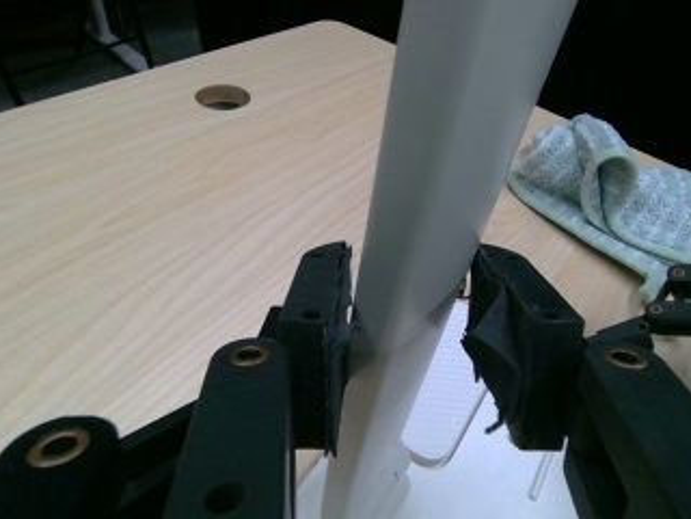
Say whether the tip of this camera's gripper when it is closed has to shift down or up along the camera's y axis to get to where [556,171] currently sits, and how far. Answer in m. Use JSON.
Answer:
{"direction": "up", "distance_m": 0.074}

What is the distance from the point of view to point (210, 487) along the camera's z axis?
0.049 meters

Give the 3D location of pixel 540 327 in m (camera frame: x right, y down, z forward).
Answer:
(0.031, 0.011, 0.074)

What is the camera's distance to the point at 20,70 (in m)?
1.601

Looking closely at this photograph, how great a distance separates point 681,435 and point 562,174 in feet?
1.073

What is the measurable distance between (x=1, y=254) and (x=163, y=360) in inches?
5.00

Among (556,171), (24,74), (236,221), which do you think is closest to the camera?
(236,221)

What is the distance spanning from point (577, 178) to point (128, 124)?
0.357m

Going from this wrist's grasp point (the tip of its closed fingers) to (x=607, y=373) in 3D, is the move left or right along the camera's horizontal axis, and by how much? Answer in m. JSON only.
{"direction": "right", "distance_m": 0.022}

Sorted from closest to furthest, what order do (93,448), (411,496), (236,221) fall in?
(93,448), (411,496), (236,221)

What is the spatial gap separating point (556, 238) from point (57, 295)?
326 mm

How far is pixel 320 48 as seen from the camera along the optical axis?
53.9 centimetres

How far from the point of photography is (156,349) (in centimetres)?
24.8

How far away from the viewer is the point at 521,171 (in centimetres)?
36.8

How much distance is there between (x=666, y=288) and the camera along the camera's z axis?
0.739 feet

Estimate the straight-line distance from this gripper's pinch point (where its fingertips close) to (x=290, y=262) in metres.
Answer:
0.193

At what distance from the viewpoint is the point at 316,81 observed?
0.479 m

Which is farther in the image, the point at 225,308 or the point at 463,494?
the point at 225,308

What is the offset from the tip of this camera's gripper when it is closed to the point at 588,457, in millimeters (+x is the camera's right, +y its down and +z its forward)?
(23, 24, -41)

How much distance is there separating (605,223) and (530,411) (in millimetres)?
310

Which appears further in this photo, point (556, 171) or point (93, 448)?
point (556, 171)

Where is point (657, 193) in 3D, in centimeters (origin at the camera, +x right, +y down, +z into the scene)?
(23.1, -4.9, 33.3)

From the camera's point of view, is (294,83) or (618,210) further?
(294,83)

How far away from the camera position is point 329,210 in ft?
1.109

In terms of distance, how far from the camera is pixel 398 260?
0.085 metres

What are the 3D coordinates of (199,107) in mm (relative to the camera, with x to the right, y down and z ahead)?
(-128, -135, 422)

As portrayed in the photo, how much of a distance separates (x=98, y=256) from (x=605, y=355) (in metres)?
0.289
